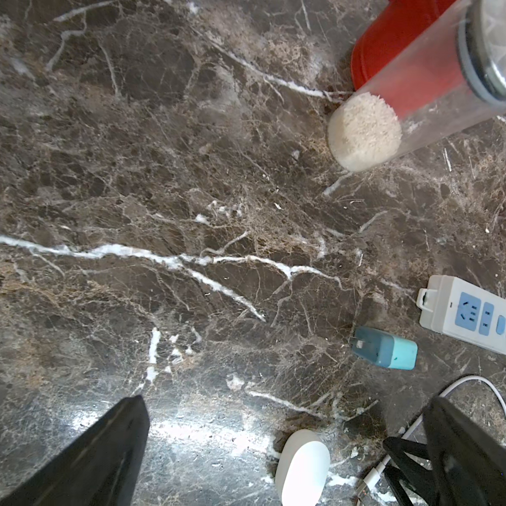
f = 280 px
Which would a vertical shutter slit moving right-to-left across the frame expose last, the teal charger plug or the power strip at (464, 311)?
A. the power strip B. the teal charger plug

B

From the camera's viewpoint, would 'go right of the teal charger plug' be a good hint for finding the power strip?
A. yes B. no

A

